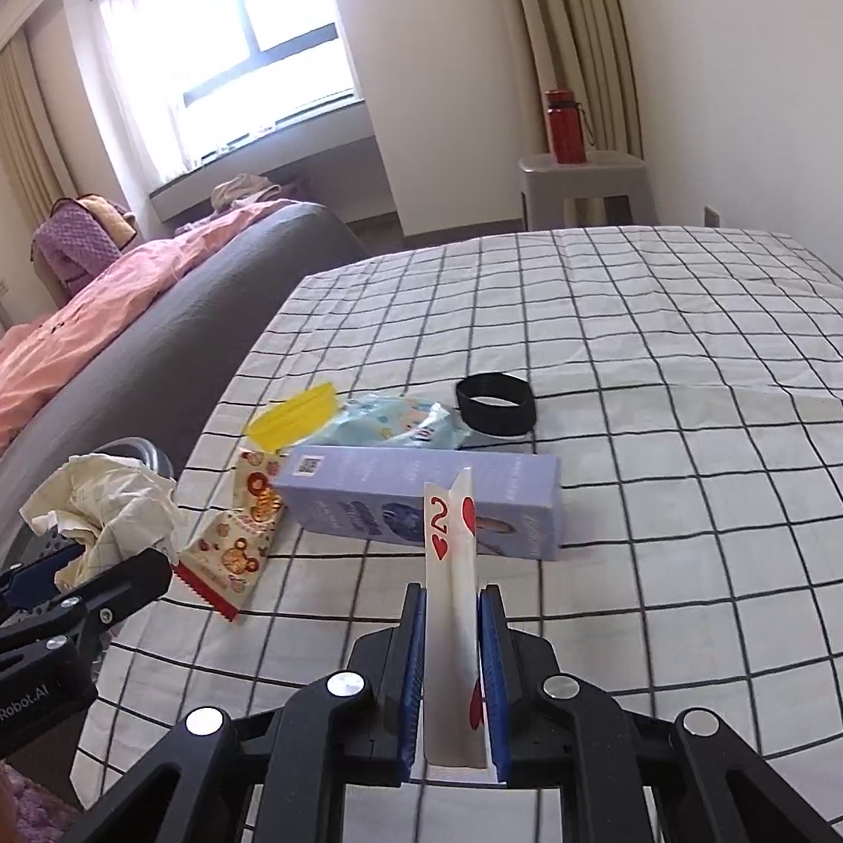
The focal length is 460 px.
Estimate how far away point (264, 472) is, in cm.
28.4
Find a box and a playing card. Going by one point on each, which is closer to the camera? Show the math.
Box: pixel (362, 493), depth ~ 22.0 cm
Playing card: pixel (453, 719), depth ~ 10.7 cm
Depths: 10.7 < 22.0
Closer: playing card
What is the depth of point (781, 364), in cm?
28.1
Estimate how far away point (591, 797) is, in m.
0.050
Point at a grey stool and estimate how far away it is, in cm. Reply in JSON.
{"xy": [611, 177], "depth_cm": 76.5}
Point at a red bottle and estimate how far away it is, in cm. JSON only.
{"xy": [565, 133], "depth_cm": 77.0}
